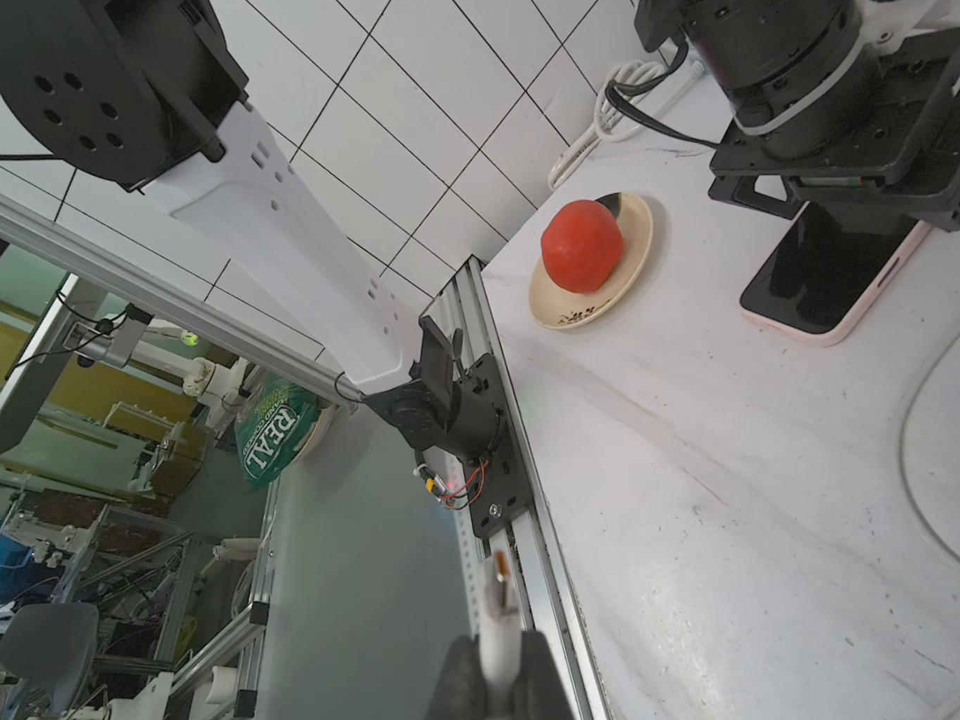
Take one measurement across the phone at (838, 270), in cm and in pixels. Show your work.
Real size ≈ 7.7 cm
Edge pixels: (786, 234), (876, 297)
Size in pixels = √((876 − 786)² + (297 − 234)²) = 110 px
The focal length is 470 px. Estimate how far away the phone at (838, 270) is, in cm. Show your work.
Depth = focal length × real size ÷ size in pixels = 470 × 7.7 ÷ 110 = 32.9 cm
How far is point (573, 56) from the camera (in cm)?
57.0
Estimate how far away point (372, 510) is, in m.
0.611
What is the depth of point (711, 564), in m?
0.294
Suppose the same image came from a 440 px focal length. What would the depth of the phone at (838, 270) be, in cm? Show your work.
Depth = focal length × real size ÷ size in pixels = 440 × 7.7 ÷ 110 = 30.8 cm
